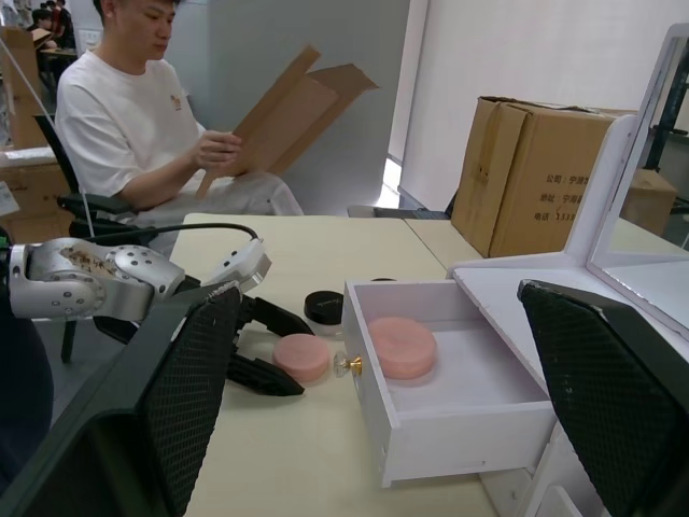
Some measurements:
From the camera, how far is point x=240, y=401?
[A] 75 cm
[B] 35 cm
[B] 35 cm
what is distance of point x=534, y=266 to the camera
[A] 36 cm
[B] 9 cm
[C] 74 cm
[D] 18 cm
[A] 36 cm
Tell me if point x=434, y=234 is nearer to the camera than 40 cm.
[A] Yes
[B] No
[B] No
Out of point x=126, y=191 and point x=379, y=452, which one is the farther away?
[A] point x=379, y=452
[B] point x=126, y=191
[B] point x=126, y=191
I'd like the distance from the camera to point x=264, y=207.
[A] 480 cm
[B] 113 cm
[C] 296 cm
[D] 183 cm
[B] 113 cm
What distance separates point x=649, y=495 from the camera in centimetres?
6 cm.
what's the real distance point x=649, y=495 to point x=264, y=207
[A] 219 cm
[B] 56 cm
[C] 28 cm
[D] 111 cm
[D] 111 cm
